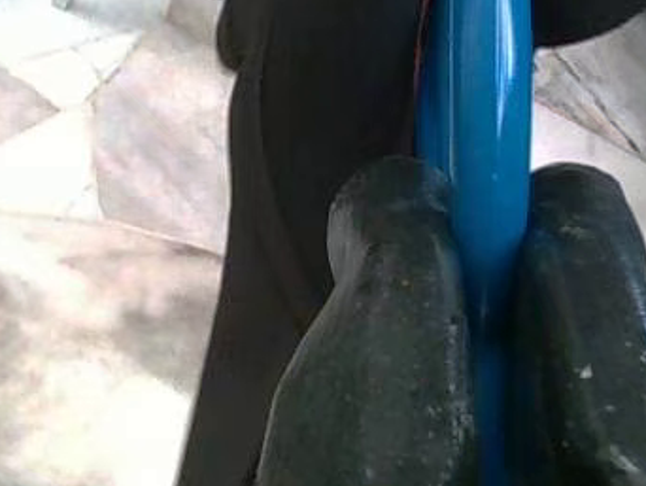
- point (575, 335) depth (inches): 2.5
- point (503, 305) ↔ point (340, 224) distance (inches): 0.8
- est. distance point (461, 307) to point (631, 165) (inches): 38.0
- distance from camera to point (503, 305) (inches): 3.2
